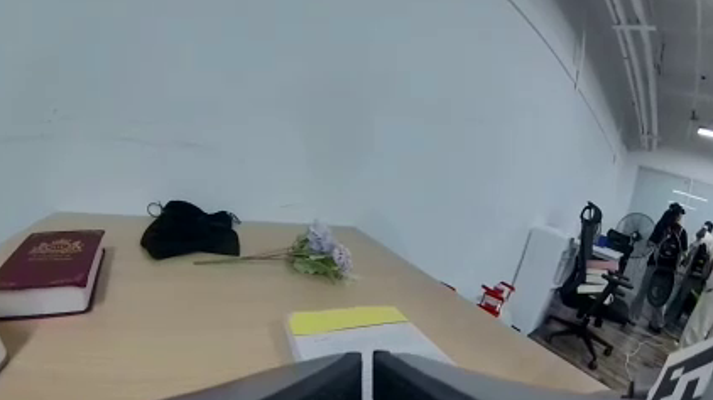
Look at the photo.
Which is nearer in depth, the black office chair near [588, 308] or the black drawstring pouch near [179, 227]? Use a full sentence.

Looking at the black office chair near [588, 308] and the black drawstring pouch near [179, 227], the camera sits closer to the black drawstring pouch.

